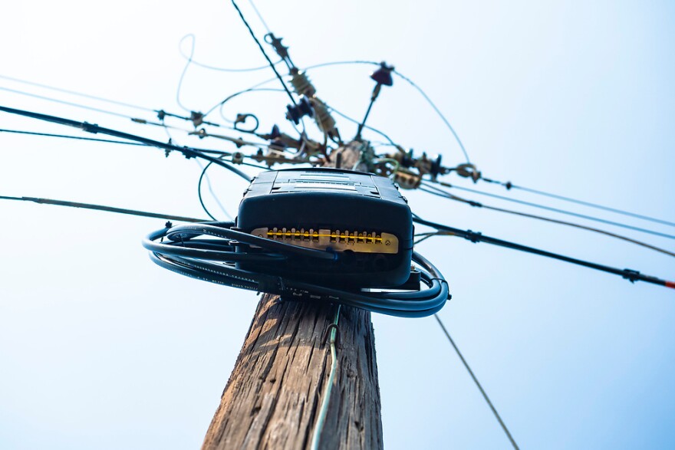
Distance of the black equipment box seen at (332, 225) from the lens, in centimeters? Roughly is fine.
I'd say 108 cm.
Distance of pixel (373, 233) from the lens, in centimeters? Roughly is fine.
I'd say 109 cm.
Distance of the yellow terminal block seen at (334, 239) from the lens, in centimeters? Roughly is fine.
I'd say 108 cm.
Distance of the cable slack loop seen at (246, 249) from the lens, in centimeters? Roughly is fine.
I'd say 110 cm.
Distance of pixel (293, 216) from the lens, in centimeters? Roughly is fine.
I'd say 108 cm.
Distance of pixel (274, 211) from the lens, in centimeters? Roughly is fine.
I'd say 108 cm.
